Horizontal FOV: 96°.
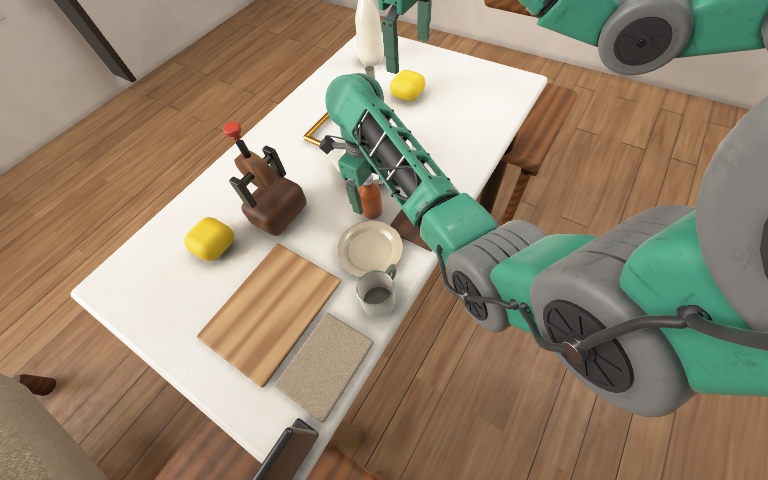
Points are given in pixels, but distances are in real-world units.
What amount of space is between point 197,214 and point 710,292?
3.197 feet

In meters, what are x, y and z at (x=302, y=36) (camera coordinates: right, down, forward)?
(-0.628, -1.569, 2.669)

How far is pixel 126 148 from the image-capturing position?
7.070ft

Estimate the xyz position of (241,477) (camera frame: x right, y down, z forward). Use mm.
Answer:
(-332, 554, 808)

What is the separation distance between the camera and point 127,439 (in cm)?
130.9

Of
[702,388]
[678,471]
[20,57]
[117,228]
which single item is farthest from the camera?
[20,57]

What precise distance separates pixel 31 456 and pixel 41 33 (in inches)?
91.96

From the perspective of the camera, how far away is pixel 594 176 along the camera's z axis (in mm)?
1780

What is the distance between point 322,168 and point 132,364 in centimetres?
125.2

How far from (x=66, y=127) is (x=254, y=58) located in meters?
1.316

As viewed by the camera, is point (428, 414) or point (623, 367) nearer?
point (623, 367)

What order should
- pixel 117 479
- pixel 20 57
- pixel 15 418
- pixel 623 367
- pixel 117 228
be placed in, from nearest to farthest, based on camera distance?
pixel 623 367, pixel 15 418, pixel 117 479, pixel 117 228, pixel 20 57

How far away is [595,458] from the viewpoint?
1.173m

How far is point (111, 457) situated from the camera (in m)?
1.282

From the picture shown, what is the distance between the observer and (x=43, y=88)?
6.923 feet

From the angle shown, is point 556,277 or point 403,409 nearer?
point 556,277

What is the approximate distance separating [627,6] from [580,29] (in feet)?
0.185

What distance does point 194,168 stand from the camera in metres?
2.021

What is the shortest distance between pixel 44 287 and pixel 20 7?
5.092 feet

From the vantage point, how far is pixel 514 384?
4.293 ft

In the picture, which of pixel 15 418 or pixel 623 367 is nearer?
pixel 623 367

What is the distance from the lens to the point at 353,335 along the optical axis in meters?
0.691

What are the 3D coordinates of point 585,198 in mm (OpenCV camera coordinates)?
(998, -206, 1715)
